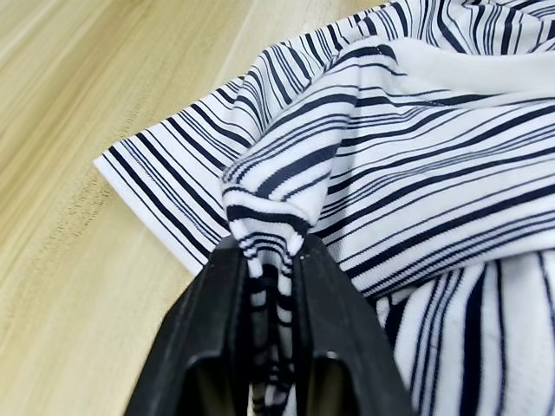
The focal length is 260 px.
The z-distance from the camera to point (158, 86) is 17.6 cm.
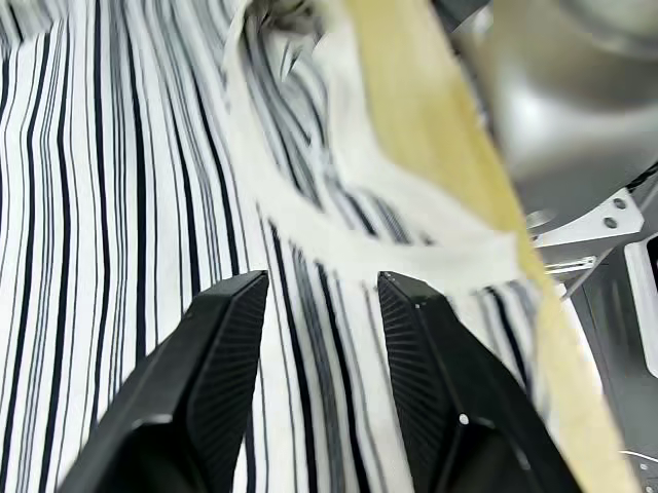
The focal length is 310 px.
The z-distance from the camera to point (90, 288) is 13.9 cm.
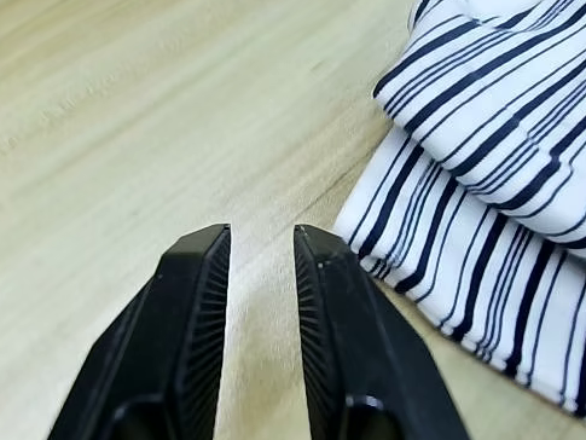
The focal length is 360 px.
The z-distance from the camera to point (439, 236) is 12.4 cm.
